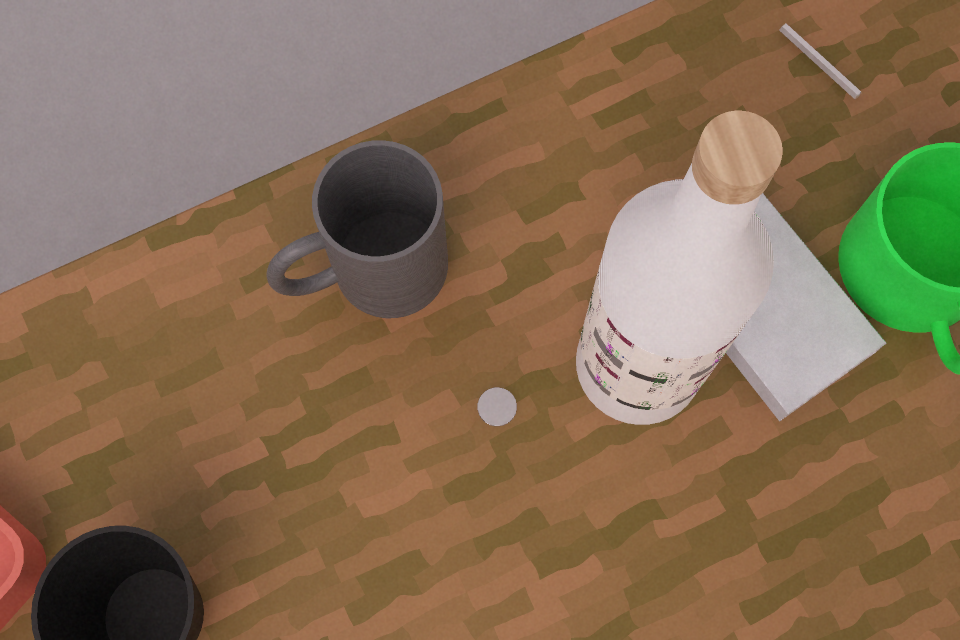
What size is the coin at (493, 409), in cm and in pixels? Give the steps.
True size ≈ 2.3 cm
Edge pixels: (483, 420), (511, 393)
Size in pixels = √((511 − 483)² + (420 − 393)²) = 39 px
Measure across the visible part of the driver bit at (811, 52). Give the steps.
True size ≈ 6.7 cm
Edge pixels: (782, 26), (858, 95)
Size in pixels = √((858 − 782)² + (95 − 26)²) = 103 px
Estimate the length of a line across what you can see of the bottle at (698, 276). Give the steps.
True size ≈ 7.4 cm
Edge pixels: (616, 217), (752, 314)
Size in pixels = √((752 − 616)² + (314 − 217)²) = 167 px
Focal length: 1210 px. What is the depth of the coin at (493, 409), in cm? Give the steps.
Distance from the camera = focal length × true size ÷ size in pixels = 1210 × 2.3 ÷ 39 = 71.4 cm
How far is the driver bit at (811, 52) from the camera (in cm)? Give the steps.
Distance from the camera = focal length × true size ÷ size in pixels = 1210 × 6.7 ÷ 103 = 78.7 cm
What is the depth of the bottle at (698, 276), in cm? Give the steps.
Distance from the camera = focal length × true size ÷ size in pixels = 1210 × 7.4 ÷ 167 = 53.6 cm
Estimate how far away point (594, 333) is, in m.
0.624
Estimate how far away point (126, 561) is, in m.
0.667
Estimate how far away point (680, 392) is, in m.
0.644
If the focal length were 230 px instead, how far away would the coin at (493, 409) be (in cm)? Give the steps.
Distance from the camera = focal length × true size ÷ size in pixels = 230 × 2.3 ÷ 39 = 13.6 cm
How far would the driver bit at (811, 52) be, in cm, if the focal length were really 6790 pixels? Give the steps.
Distance from the camera = focal length × true size ÷ size in pixels = 6790 × 6.7 ÷ 103 = 441.7 cm
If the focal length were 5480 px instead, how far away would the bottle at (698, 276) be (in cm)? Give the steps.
Distance from the camera = focal length × true size ÷ size in pixels = 5480 × 7.4 ÷ 167 = 242.8 cm
